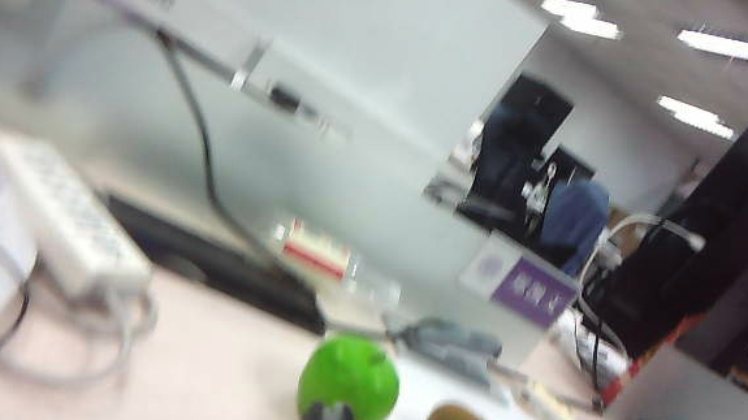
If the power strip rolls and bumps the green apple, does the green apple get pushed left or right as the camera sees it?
right
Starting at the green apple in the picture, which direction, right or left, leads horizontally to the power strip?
left
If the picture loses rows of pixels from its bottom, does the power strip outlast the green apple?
yes
